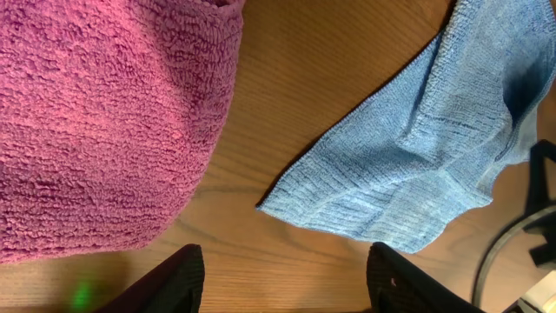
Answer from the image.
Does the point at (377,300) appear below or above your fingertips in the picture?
Below.
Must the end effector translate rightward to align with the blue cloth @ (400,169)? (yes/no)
Yes.
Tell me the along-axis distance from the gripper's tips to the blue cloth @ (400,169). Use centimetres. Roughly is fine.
19
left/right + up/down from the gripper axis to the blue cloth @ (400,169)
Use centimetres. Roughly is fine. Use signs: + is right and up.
[13, -7]
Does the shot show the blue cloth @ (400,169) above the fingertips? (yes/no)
Yes.
